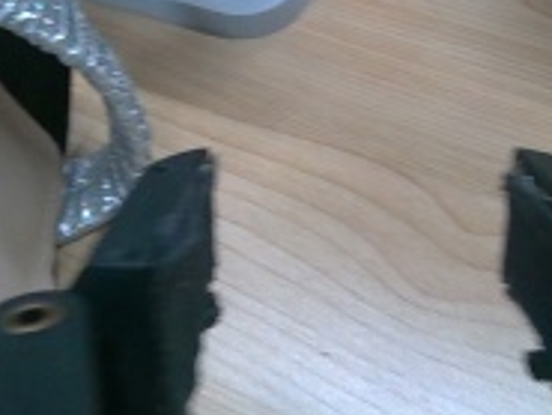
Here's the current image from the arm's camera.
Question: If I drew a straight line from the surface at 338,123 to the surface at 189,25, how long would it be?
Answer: It comes to 8.8 centimeters.

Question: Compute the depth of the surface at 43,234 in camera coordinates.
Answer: It's roughly 20.9 centimeters from the lens.

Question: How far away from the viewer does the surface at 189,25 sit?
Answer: Around 27.3 centimeters.

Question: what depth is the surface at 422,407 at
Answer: 16.9 centimeters.

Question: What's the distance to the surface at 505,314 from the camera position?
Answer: About 17.8 centimeters from the camera.

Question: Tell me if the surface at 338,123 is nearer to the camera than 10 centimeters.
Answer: No.

